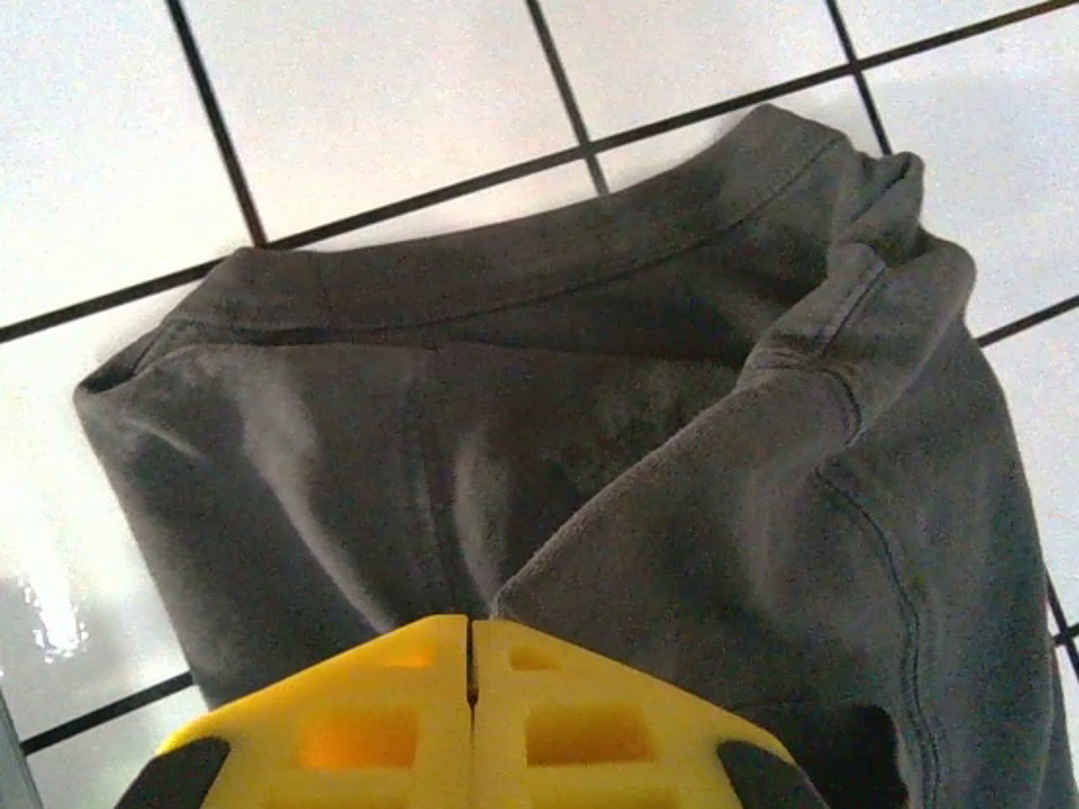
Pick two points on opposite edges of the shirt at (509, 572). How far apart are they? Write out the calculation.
True span: about 23.9 cm
Edges: (183, 652), (1018, 449)
Span in pixels = sqrt((1018 - 183)^2 + (652 - 449)^2) = 859 px
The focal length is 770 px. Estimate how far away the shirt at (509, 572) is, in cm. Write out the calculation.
Distance from the camera = focal length * true span / span in pixels = 770 * 23.9 / 859 = 21.4 cm
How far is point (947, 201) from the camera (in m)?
0.25
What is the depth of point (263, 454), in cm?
19.9
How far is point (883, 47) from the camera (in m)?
0.25
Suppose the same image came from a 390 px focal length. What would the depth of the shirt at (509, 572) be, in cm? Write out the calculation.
Distance from the camera = focal length * true span / span in pixels = 390 * 23.9 / 859 = 10.9 cm
